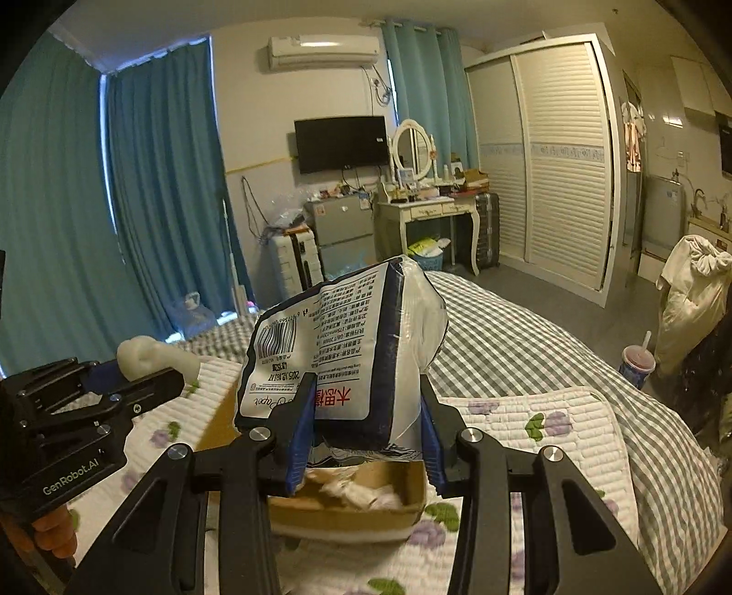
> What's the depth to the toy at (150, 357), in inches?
5.0 in
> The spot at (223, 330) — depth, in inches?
22.8 in
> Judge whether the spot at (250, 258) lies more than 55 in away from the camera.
yes
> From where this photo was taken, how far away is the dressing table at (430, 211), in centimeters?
198.1 cm
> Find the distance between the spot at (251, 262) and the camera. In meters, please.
2.025 m
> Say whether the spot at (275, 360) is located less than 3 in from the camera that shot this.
no
